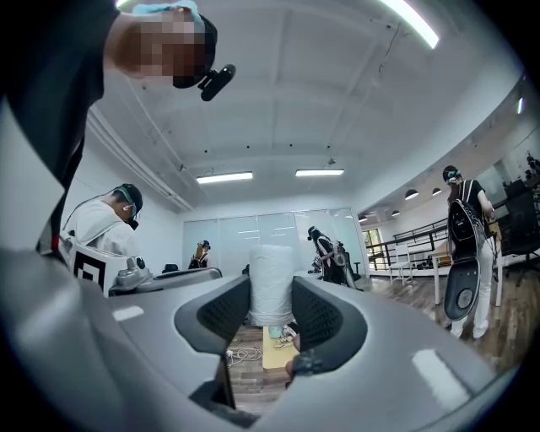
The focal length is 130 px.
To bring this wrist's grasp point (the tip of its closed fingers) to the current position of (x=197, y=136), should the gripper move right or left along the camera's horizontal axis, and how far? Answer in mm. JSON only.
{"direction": "left", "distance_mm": 1557}

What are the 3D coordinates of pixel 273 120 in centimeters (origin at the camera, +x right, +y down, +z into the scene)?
(3.4, -183.6, 217.6)

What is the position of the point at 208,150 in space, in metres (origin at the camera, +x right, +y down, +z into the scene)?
(-1.486, -1.478, 2.632)

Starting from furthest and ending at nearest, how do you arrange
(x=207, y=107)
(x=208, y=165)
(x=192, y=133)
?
(x=208, y=165), (x=192, y=133), (x=207, y=107)

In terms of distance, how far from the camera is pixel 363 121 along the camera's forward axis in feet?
7.032

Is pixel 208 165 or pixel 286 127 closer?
pixel 286 127

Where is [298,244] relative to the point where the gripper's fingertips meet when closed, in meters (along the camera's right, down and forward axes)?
(0.677, 0.737, 3.051)

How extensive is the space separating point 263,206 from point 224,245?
146.9cm

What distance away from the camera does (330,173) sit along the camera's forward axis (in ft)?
8.484

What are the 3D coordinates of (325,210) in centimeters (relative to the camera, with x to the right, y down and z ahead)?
(154.6, -8.3, 353.0)

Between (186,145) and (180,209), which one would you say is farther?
(180,209)

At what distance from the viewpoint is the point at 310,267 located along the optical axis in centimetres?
295.8

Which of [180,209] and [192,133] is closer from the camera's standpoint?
[192,133]

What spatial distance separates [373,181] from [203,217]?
471.6cm

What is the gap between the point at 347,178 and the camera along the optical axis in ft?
12.748

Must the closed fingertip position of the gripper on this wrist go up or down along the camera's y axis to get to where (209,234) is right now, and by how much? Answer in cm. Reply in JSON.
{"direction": "down", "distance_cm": 51.7}

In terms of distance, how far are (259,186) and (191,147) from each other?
2.050 metres

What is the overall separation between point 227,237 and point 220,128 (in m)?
2.517

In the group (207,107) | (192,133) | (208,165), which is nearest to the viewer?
(207,107)

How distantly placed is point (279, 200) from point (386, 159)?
2.946 meters

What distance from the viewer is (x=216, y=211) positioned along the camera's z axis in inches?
132.50

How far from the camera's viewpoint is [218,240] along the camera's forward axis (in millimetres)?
3093

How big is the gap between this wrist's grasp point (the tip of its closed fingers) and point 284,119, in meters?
2.833

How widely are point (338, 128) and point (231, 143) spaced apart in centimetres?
245.7

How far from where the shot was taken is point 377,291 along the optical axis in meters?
1.867

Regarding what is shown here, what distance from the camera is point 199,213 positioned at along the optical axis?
3329 millimetres

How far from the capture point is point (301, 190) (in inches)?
146.36
